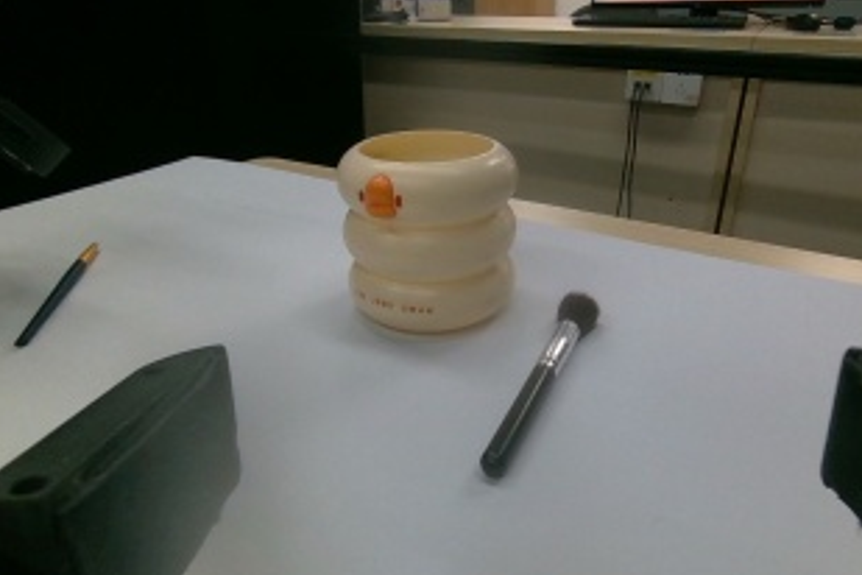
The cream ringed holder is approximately 10 centimeters in width.
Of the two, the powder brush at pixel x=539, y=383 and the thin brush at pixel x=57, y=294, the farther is the thin brush.
